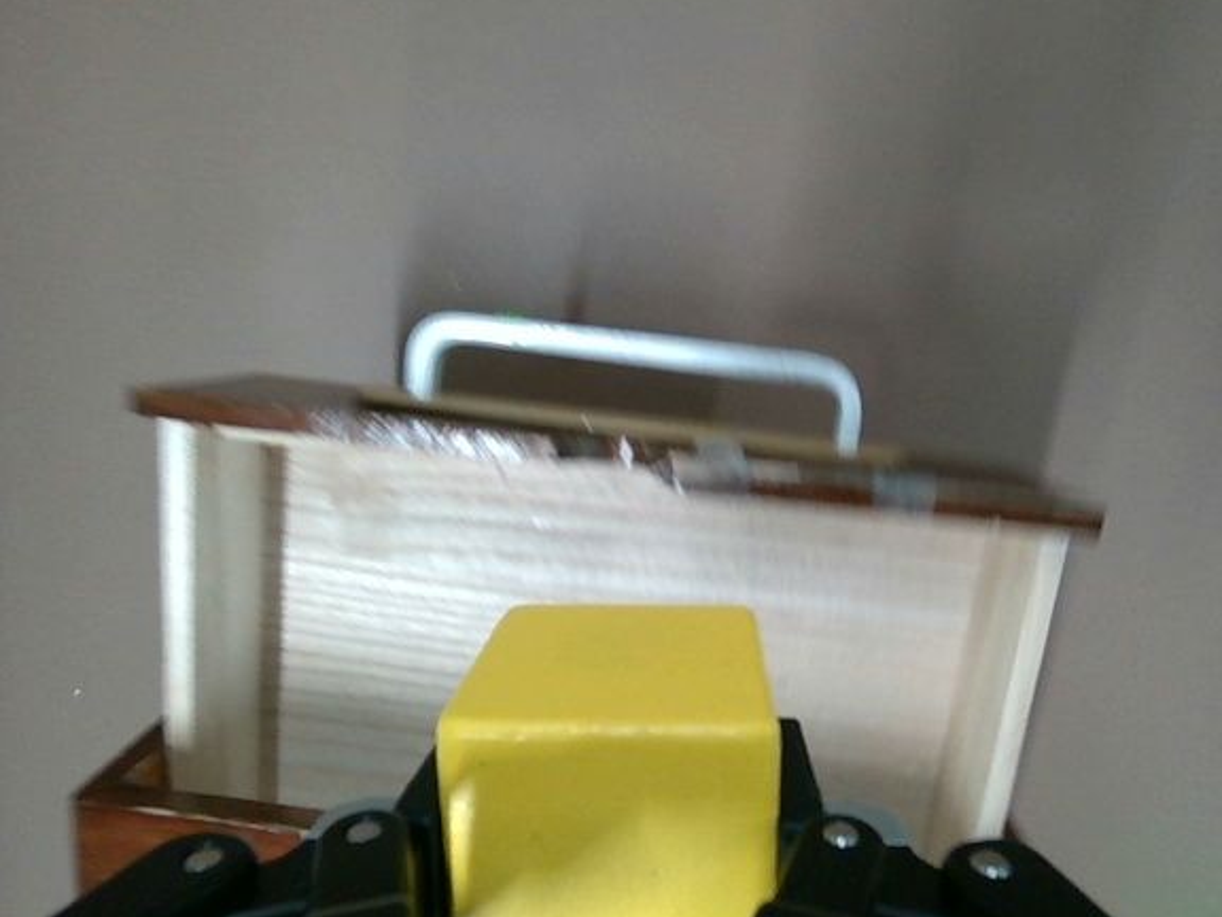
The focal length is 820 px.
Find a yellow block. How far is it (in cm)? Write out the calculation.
Position in the image: (605, 782)
Edges: (440, 787), (779, 787)
Size in pixels = 779 − 440 = 339 px
Physical size ≈ 4.7 cm
Distance = focal length × physical size ÷ size in pixels = 820 × 4.7 ÷ 339 = 11.4 cm
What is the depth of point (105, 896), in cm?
10.1
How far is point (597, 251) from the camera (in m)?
0.429
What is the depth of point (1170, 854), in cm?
50.3
